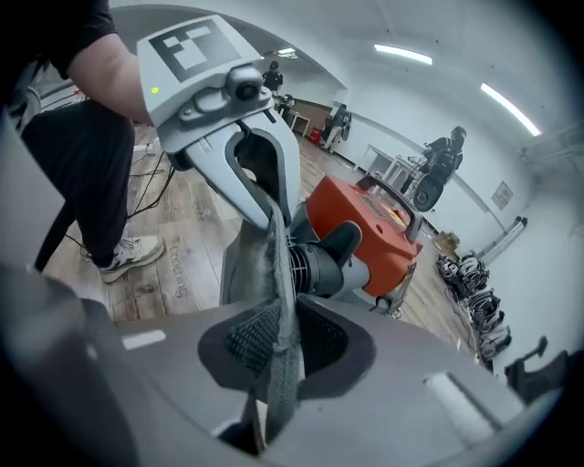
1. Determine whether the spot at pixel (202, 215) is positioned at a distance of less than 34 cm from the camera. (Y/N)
N
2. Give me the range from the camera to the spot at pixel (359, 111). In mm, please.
3225 mm
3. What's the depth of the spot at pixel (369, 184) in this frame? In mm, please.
251 mm
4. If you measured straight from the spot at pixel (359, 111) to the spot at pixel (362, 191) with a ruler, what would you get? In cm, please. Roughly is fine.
501 cm
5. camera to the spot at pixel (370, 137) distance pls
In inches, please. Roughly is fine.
133 in
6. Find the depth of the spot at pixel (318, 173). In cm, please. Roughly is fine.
177 cm
